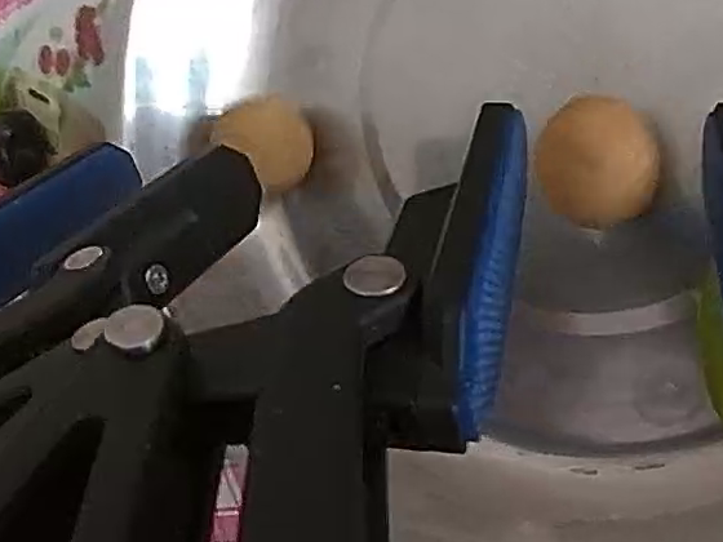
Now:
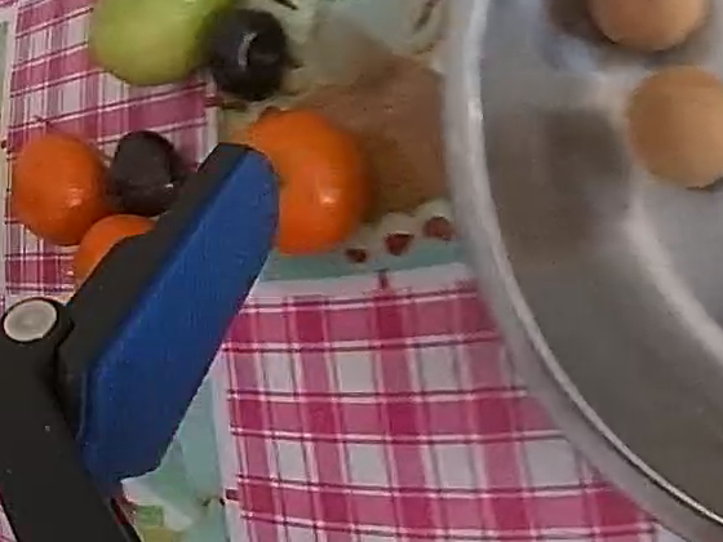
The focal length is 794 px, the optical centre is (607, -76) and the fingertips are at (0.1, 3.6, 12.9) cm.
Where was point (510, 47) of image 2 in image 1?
[156, 129]
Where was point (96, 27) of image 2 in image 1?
out of view
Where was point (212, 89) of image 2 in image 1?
out of view
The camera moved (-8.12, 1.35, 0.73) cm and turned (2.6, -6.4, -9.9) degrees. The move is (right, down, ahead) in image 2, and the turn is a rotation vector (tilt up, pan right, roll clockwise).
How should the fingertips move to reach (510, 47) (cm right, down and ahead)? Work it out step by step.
In image 1: (156, 129)
Lens distortion: too large to triangulate
Estimated depth ≈ 17.8 cm
Right of the camera = (x - centre x) * depth / focal length = (510 - 607) * 17.8 / 794 = -2.2 cm
Down from the camera = (y - centre y) * depth / focal length = (47 - (-76)) * 17.8 / 794 = 2.8 cm
From the fingertips = (right, down, depth) - fingertips = (-2.2, 2.8, 17.8) - (0.1, 3.6, 12.9) = (-2.3, -0.8, 4.9) cm
If I closed now, would that point be between the fingertips? no
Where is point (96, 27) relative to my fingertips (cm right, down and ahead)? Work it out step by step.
In image 1: out of view, so can't triangulate
Estimated depth ≈ 20.9 cm
Right of the camera ≈ -15.9 cm
Down from the camera ≈ 3.2 cm
From the fingertips = (right, down, depth) - fingertips = (-15.9, 3.2, 20.9) - (0.1, 3.6, 12.9) = (-16.0, -0.4, 8.0) cm
If I closed now, would that point be between the fingertips? no
